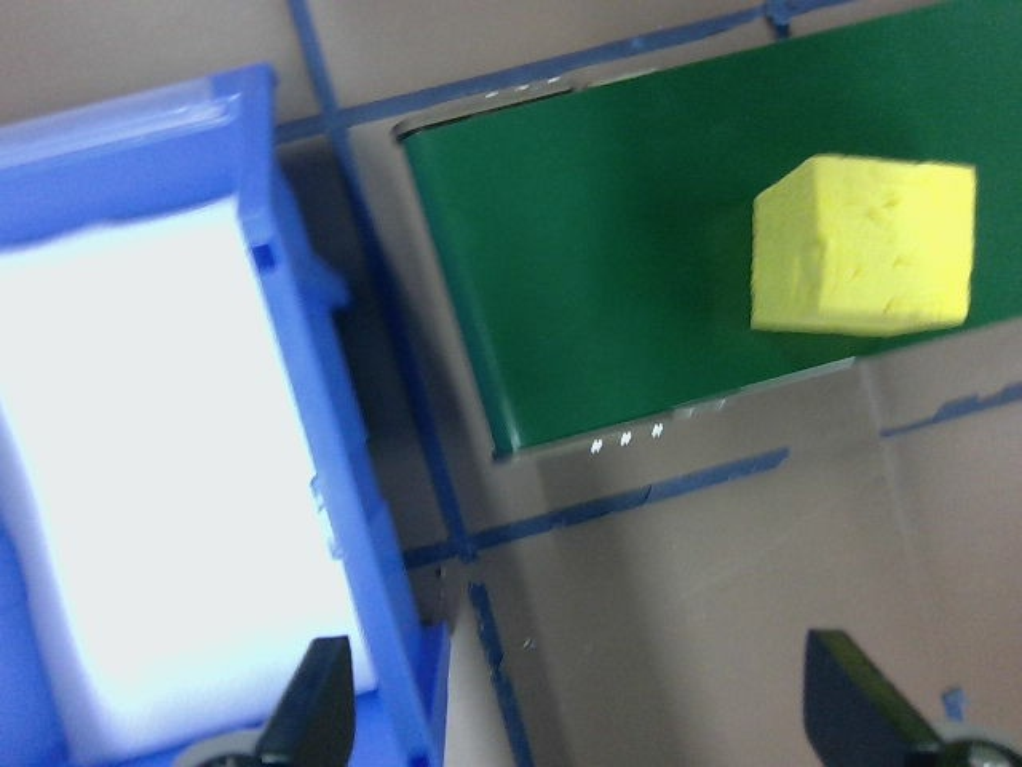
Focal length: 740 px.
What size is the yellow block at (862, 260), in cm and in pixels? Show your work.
True span ≈ 7.4 cm
Endpoints: (860, 336), (866, 157)
Span in pixels = sqrt((866 - 860)^2 + (336 - 157)^2) = 179 px
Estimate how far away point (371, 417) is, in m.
0.384
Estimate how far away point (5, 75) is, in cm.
37.2
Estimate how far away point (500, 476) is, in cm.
38.8
